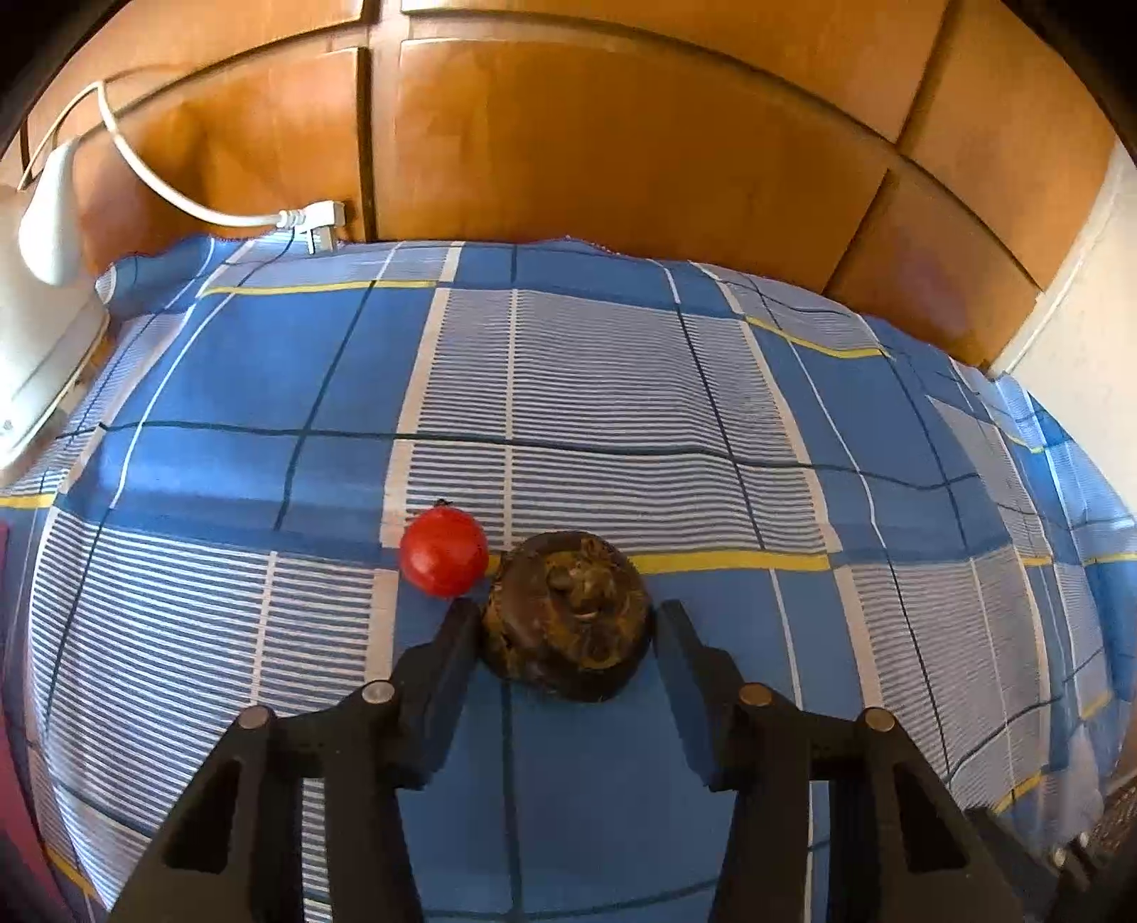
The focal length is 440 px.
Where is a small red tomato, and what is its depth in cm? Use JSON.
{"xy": [445, 550], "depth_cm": 11.5}
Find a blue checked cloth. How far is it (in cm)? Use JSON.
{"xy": [639, 397], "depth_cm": 18.7}
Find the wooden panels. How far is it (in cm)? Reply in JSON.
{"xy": [605, 143], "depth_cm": 21.7}
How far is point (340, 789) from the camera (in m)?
0.049
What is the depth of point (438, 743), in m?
0.072
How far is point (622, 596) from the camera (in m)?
0.111
